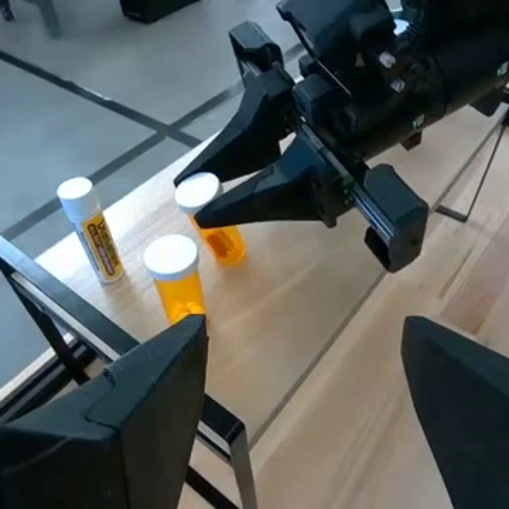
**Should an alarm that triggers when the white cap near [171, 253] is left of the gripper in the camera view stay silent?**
no

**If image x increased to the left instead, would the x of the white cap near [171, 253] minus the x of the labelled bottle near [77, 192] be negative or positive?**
negative

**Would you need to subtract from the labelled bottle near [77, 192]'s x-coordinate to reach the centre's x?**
no

